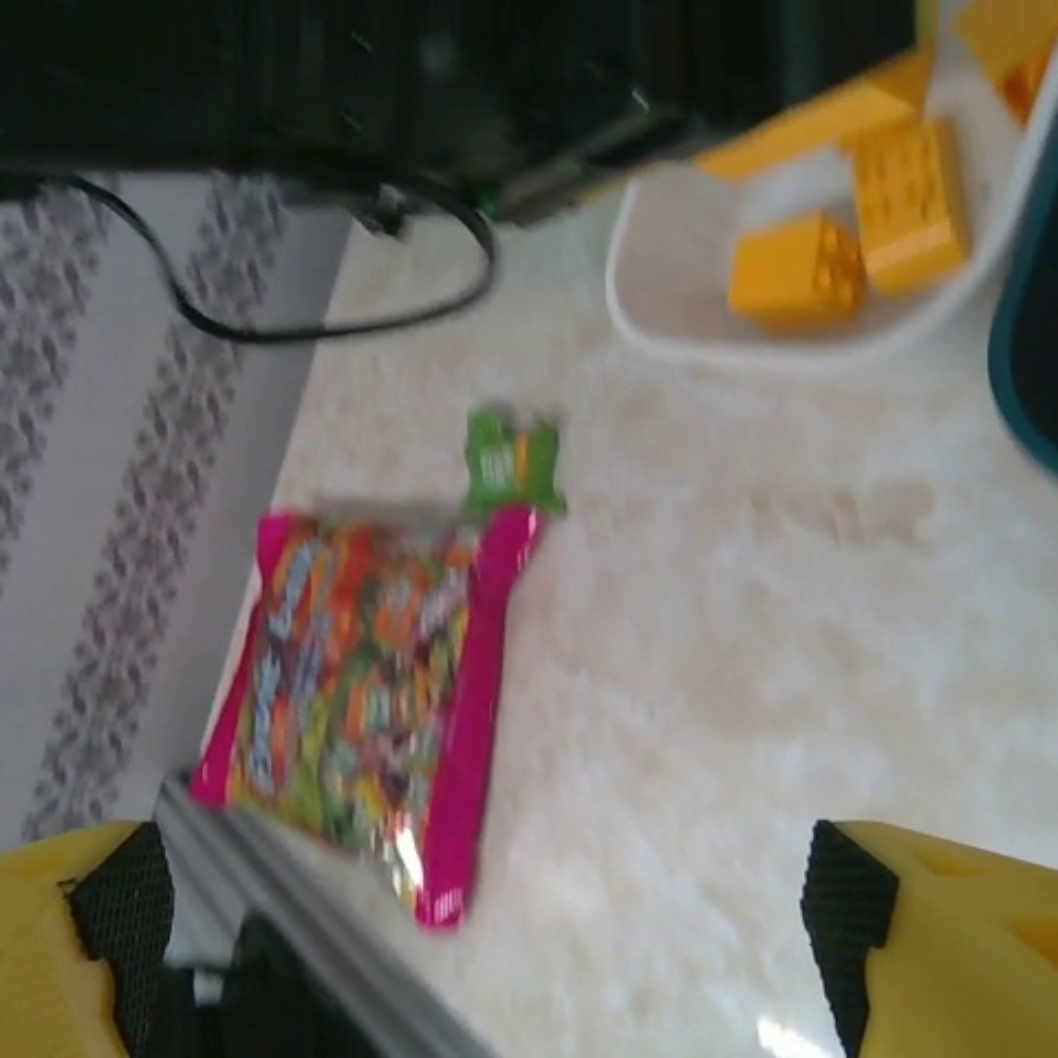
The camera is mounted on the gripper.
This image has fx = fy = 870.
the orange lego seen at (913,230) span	0.062m.
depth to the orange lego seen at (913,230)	0.311m.
